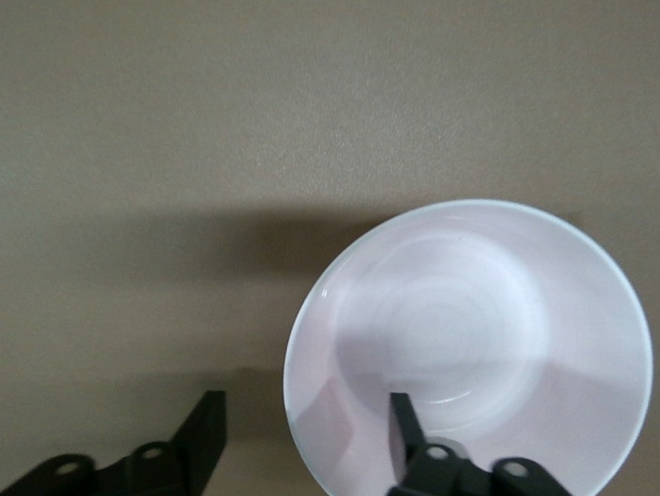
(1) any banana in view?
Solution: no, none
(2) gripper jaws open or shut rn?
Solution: open
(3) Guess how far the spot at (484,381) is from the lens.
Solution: 0.178m
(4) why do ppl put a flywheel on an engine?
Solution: It stores rotational energy to smooth out the uneven power pulses.
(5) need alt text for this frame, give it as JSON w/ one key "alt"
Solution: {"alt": "Wrist camera view of a white bowl on a plain beige-brown surface, with two black gripper fingers at the bottom edge"}
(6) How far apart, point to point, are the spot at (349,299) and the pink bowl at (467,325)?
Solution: 0.052m
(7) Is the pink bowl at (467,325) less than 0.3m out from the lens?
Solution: yes
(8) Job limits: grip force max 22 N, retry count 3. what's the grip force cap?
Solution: 22 N
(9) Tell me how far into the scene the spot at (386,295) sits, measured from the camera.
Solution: 0.173m
